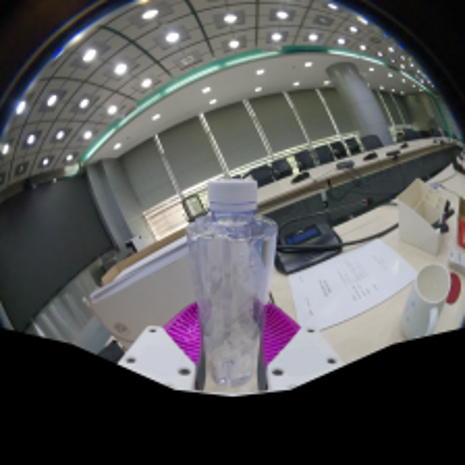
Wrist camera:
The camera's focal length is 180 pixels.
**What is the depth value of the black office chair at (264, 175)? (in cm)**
457.6 cm.

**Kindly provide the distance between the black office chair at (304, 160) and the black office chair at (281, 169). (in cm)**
71.4 cm.

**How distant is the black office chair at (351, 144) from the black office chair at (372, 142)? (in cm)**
291.4 cm.

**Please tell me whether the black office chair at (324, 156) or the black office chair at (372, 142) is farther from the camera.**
The black office chair at (324, 156).

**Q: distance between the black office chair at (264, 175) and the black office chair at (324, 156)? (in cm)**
204.6 cm.

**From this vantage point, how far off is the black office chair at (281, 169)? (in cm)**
457.7 cm.

